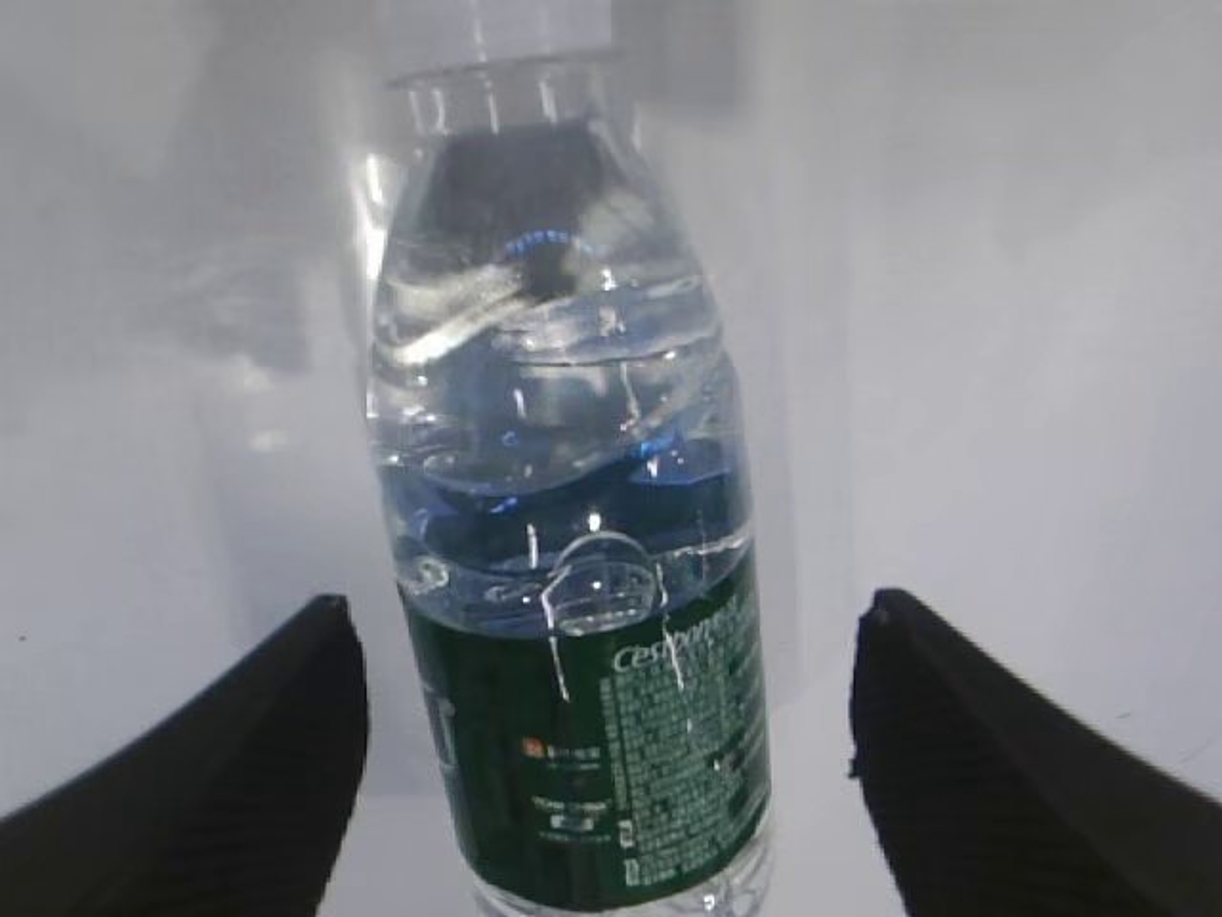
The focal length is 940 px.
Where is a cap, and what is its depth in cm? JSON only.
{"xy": [430, 37], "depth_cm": 15.6}
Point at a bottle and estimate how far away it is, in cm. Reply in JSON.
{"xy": [558, 428], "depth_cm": 13.1}
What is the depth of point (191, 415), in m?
0.172
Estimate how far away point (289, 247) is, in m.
0.164
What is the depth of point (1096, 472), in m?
0.212
